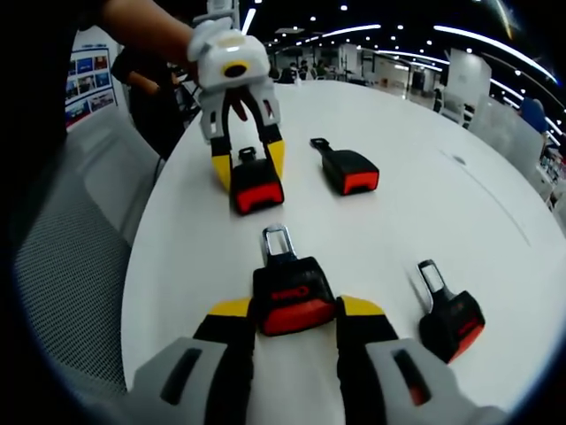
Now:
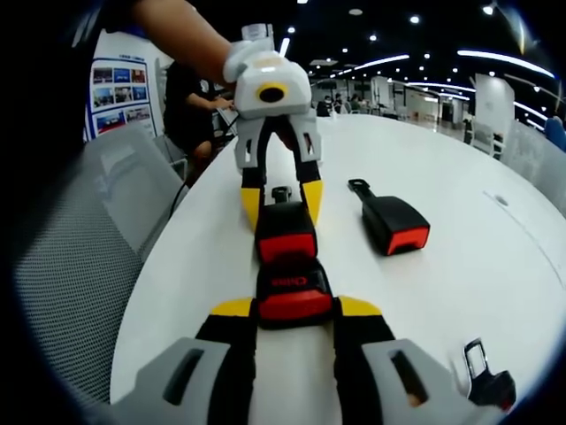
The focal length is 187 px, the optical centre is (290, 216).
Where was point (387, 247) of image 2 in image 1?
[343, 187]
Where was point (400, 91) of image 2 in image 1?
[369, 58]
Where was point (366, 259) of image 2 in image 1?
[326, 200]
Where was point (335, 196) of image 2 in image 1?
[298, 154]
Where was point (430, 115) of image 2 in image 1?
[399, 82]
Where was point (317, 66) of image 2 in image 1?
[283, 34]
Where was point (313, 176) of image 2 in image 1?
[275, 137]
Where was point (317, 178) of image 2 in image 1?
[279, 138]
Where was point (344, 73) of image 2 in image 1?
[311, 41]
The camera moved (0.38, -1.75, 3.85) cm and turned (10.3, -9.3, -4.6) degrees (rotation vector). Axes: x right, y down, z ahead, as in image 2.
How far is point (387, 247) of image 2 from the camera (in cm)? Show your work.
Same point in image 1: (343, 187)
Lens distortion: too large to triangulate
Estimated depth ≈ 14.3 cm
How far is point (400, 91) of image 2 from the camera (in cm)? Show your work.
Same point in image 1: (369, 58)
Lens distortion: too large to triangulate
Estimated depth ≈ 427.0 cm
